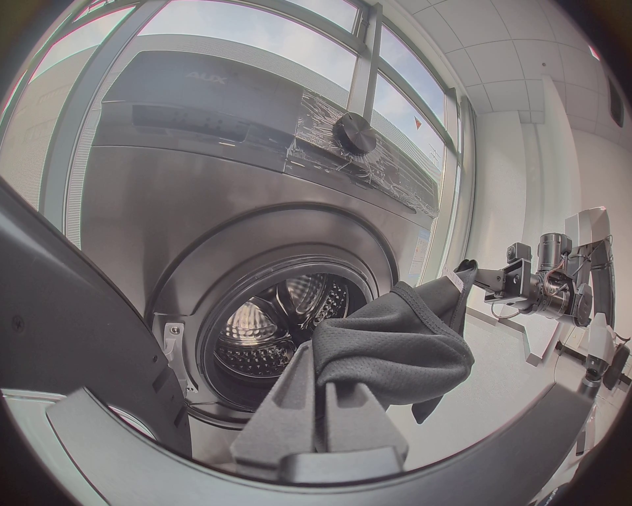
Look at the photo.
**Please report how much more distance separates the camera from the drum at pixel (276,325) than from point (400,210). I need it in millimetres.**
293 millimeters

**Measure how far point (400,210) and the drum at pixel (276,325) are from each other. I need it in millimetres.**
531 millimeters

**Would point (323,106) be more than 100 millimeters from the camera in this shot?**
yes

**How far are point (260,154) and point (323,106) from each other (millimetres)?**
108 millimeters

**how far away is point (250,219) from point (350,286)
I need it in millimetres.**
224 millimeters

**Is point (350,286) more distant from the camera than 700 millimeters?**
no

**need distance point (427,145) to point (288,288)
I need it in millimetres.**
1955 millimeters

